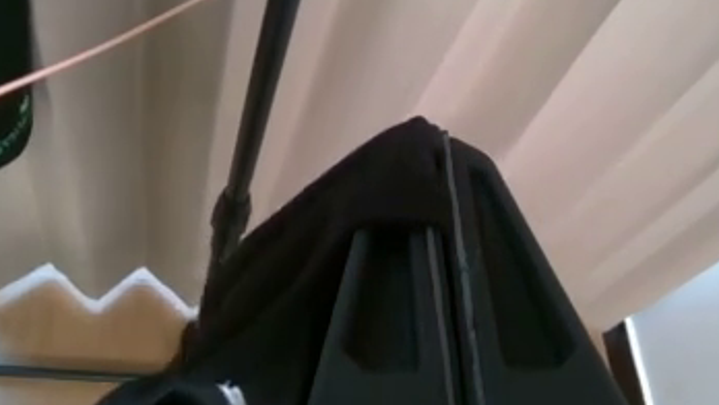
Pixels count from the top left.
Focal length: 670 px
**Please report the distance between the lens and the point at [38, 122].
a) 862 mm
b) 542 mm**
a

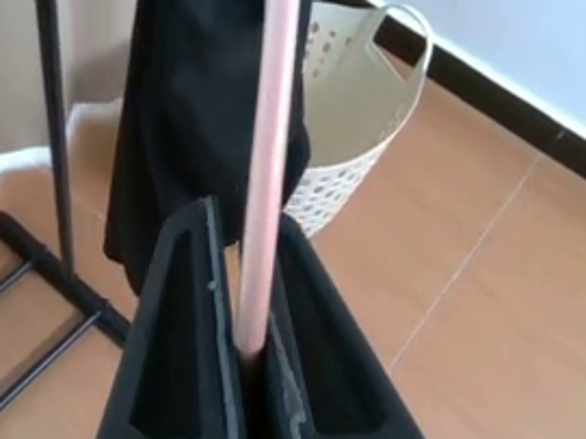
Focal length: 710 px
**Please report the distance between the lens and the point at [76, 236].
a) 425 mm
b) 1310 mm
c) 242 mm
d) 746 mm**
b

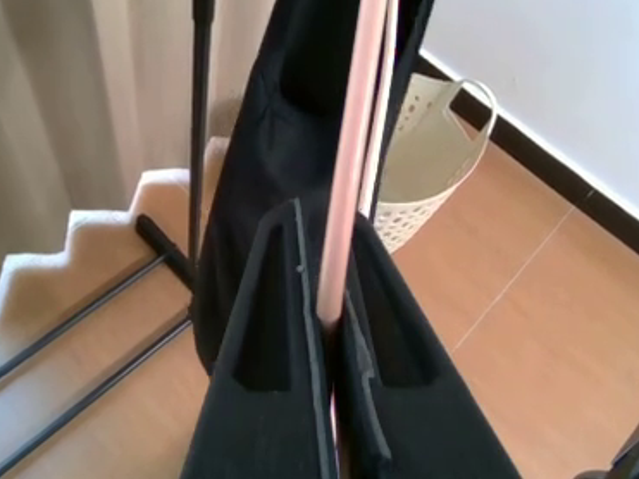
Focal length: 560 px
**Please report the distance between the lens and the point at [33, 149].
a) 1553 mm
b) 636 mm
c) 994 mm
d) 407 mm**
c

